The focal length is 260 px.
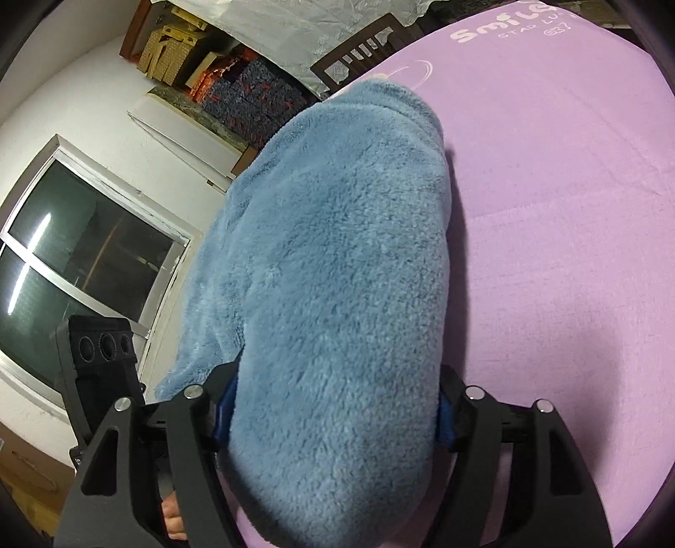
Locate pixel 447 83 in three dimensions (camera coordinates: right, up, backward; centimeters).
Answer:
(14.7, 25.0, -24.3)

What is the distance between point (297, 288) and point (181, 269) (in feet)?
4.368

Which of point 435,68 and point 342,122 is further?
point 435,68

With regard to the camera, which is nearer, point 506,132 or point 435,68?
point 506,132

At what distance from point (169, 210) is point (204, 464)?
1412mm

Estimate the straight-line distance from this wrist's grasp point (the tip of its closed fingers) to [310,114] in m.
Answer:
0.147

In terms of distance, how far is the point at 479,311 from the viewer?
119mm

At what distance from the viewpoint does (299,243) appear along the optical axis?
93 mm

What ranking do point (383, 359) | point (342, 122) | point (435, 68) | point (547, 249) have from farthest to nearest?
point (435, 68) → point (342, 122) → point (547, 249) → point (383, 359)

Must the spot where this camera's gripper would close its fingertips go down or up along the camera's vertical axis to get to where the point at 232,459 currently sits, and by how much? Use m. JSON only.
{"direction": "down", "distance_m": 0.025}

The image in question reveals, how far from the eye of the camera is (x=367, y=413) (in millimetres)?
63

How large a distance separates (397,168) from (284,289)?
71 millimetres

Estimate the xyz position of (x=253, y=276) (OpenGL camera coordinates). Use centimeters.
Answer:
(-3.3, 0.0, -10.4)

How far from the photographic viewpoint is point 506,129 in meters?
0.151

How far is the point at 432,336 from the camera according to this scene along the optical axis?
7.8cm

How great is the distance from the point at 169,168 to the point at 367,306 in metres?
1.514

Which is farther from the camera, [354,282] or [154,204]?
[154,204]

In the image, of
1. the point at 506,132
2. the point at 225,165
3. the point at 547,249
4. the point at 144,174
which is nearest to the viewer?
the point at 547,249

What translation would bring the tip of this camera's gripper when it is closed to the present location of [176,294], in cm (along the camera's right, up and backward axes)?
(-77.1, -5.7, -97.0)

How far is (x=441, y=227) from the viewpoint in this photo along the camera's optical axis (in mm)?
100

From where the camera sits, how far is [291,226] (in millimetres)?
100

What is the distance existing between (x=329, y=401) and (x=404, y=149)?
0.376 feet

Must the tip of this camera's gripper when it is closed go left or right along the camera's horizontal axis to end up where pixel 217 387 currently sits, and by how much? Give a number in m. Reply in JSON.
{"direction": "left", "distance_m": 0.044}

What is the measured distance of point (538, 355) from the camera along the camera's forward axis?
0.284 feet

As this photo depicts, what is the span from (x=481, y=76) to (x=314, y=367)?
34.6cm

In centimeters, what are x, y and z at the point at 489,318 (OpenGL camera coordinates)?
(7.9, -2.2, -11.3)

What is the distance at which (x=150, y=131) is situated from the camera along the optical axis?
1008mm
